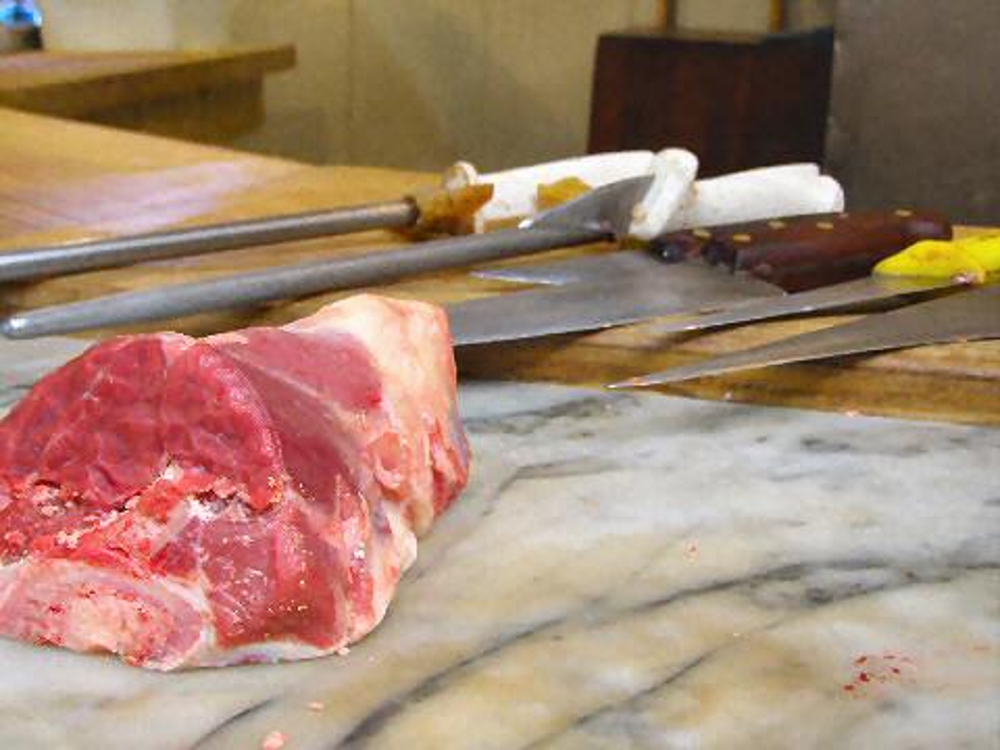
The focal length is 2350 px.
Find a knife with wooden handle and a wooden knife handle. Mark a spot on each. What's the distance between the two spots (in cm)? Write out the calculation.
Knife with wooden handle: pixel (688, 273), depth ~ 104.4 cm
Wooden knife handle: pixel (807, 244), depth ~ 105.6 cm
Gap across the image ~ 5.6 cm
Depth gap = 105.6 - 104.4 = 1.2 cm
Total distance = sqrt(gap across the image**2 + depth gap**2) = sqrt(5.6**2 + 1.2**2) = 5.7 cm
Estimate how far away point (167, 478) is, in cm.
77.0
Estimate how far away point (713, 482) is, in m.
0.874
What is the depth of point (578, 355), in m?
0.979
